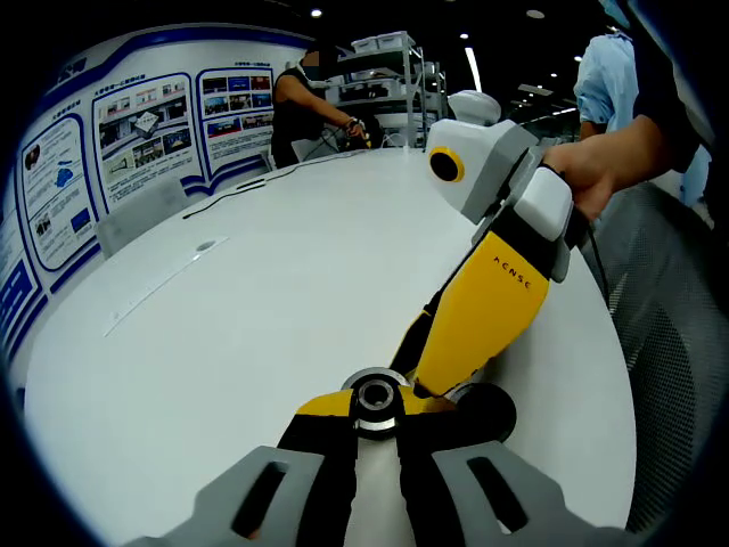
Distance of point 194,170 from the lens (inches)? approximately 58.6 inches
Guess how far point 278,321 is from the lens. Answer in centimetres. approximately 20.0 centimetres
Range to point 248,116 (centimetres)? approximately 174.6 centimetres
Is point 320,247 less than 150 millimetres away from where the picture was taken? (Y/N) N
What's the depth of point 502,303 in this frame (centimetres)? approximately 6.8 centimetres
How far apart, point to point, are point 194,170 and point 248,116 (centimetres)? approximately 77.8 centimetres
